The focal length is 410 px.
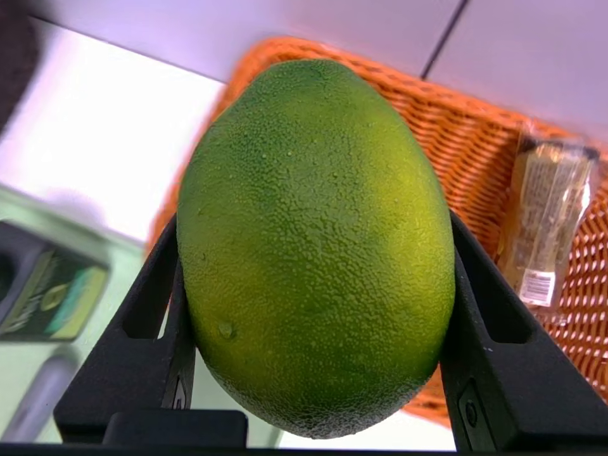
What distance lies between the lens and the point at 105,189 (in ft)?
1.105

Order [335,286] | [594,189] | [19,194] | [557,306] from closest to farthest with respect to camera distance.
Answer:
[335,286] → [594,189] → [557,306] → [19,194]

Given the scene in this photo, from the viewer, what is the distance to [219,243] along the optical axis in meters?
0.085

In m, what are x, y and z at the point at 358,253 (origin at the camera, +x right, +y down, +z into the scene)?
(0.010, 0.005, 0.080)

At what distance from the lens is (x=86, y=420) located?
0.069 metres

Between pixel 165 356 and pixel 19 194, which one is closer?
pixel 165 356

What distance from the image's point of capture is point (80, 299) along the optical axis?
272 millimetres

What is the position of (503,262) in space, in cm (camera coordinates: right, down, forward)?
(13.7, 2.4, 29.3)

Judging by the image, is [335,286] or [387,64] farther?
[387,64]

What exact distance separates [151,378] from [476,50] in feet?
0.822

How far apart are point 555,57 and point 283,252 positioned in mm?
229

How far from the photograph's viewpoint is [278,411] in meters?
0.088

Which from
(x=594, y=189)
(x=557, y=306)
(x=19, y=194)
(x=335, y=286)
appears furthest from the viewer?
(x=19, y=194)

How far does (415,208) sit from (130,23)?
14.00 inches

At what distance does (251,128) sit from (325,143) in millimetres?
17

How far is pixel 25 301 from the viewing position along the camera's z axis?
212 mm

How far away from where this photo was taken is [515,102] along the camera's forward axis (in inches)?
10.78

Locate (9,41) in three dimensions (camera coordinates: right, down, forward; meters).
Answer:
(-0.232, -0.148, 0.308)

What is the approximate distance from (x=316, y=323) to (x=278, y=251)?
1.6 cm

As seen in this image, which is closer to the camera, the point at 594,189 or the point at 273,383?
the point at 273,383

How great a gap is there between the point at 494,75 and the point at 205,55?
22.3cm

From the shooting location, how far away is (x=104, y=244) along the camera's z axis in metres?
0.318

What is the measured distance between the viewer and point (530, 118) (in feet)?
0.905
